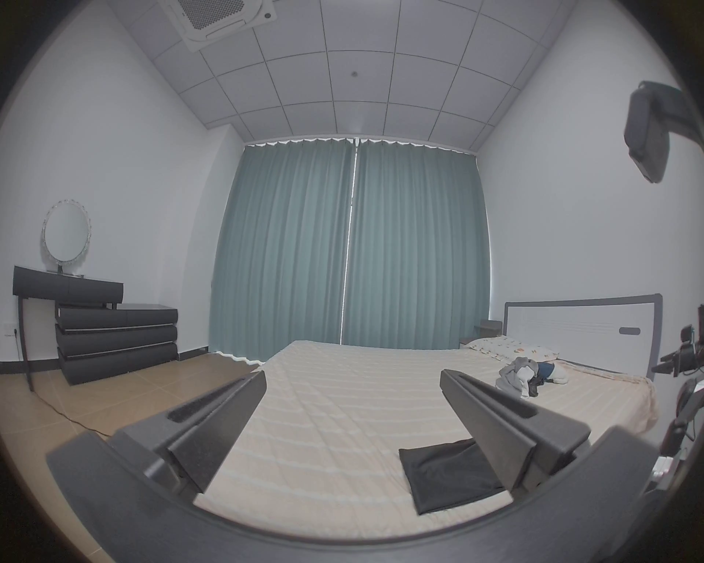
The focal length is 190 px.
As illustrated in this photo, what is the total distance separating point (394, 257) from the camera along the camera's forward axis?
201.6 cm

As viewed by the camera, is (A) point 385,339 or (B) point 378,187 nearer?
(A) point 385,339

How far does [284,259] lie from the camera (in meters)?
2.041

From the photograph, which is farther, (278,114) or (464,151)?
(464,151)

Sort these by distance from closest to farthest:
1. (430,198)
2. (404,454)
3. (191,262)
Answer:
(404,454)
(191,262)
(430,198)

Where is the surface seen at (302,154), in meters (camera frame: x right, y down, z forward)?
(-0.631, -1.683, 2.202)

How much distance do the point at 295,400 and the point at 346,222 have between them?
5.972 feet

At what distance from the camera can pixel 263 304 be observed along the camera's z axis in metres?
1.995

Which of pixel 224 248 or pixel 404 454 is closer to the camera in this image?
pixel 404 454

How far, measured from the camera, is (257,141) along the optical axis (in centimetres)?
222.3

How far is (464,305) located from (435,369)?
1193mm

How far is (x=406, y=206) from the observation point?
2071mm

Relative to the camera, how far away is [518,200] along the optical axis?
4.674 ft

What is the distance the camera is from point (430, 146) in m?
2.150

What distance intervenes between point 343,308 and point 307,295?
1.335 feet

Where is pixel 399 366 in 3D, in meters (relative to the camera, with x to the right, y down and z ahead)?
(0.312, 0.538, 1.123)

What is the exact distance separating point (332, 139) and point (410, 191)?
4.242ft

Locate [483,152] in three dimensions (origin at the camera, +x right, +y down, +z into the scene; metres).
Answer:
(1.765, -1.710, 1.902)

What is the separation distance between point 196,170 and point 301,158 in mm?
1346

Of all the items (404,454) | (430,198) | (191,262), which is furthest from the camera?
(430,198)

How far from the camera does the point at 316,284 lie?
200.9 centimetres

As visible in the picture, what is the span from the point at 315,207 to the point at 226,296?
149.4 centimetres

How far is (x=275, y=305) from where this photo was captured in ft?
6.543
